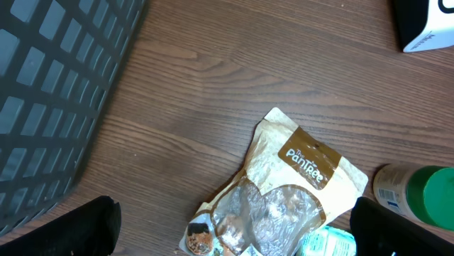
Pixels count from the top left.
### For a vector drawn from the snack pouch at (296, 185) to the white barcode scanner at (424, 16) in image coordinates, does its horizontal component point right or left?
right

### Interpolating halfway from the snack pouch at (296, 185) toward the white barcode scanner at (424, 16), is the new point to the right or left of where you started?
right

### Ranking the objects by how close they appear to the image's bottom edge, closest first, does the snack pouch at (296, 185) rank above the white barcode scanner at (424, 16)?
yes

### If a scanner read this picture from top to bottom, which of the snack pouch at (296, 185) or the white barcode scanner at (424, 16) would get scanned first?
the white barcode scanner

